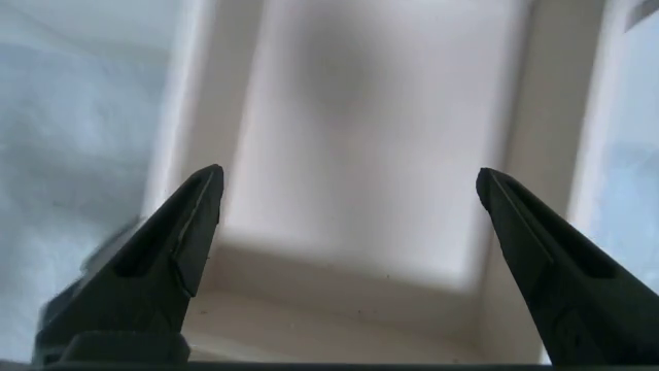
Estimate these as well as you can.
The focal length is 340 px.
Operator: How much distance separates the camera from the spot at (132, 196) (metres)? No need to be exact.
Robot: 0.81 m
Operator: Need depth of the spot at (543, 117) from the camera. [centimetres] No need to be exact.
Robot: 32 cm
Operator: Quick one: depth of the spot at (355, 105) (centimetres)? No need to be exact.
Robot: 41 cm
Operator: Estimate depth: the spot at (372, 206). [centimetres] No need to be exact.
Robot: 40 cm
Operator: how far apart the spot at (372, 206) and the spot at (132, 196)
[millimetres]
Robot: 665 mm
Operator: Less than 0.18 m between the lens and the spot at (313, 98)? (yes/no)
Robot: no
